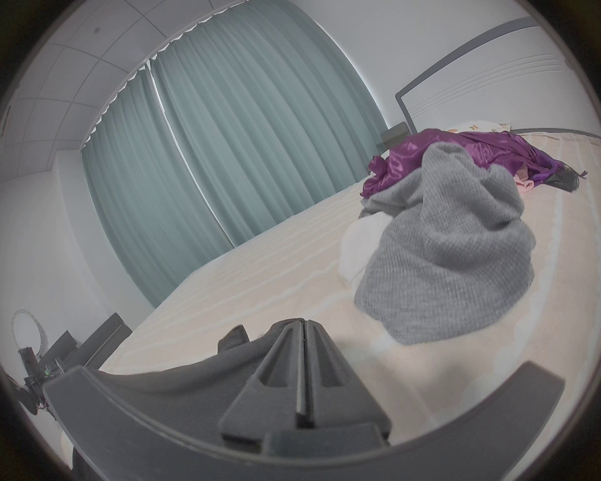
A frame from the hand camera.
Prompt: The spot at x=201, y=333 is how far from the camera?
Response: 0.254 metres.

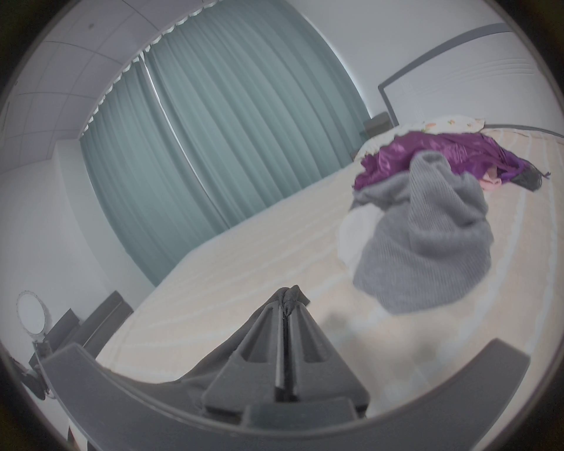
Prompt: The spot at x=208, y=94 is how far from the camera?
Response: 1.019 metres.

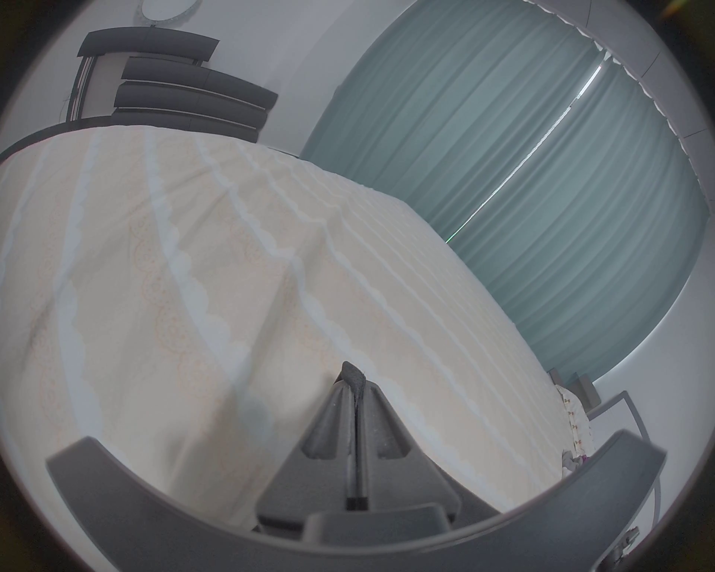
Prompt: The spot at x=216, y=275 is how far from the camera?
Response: 0.109 metres.

